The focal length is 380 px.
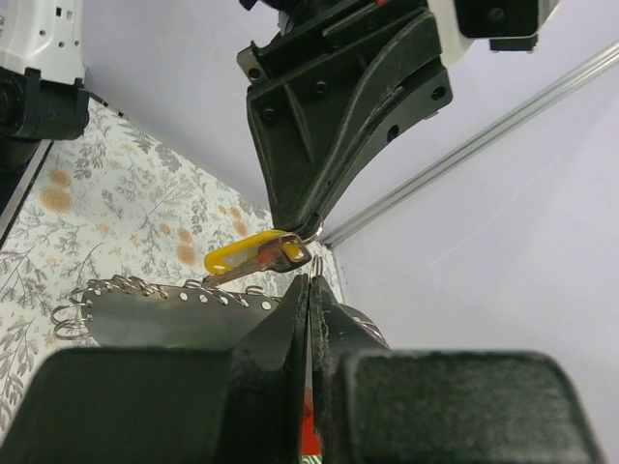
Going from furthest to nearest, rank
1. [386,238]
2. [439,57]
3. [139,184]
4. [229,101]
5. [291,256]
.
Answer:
[386,238] > [229,101] > [139,184] > [439,57] > [291,256]

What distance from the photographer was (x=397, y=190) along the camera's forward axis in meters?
1.033

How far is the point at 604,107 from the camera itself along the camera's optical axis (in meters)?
0.788

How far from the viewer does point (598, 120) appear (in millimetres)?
784

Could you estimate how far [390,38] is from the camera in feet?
0.573

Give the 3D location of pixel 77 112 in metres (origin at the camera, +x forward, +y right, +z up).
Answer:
(0.421, -0.264, 0.139)

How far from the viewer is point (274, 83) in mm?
189

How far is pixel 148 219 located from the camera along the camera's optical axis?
0.606 metres

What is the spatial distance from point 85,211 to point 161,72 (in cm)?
33.3

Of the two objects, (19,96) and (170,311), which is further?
(19,96)

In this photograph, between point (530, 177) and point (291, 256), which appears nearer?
point (291, 256)

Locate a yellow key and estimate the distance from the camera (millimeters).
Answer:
(253,253), 156 millimeters

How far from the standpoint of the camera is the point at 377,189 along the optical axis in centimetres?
102.7

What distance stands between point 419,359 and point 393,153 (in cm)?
95.6

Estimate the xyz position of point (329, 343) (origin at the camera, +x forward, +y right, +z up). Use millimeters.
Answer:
(84, 4, -24)

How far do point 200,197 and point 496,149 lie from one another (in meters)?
0.699

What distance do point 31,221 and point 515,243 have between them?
2.741ft

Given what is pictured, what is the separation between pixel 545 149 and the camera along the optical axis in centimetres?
82.9
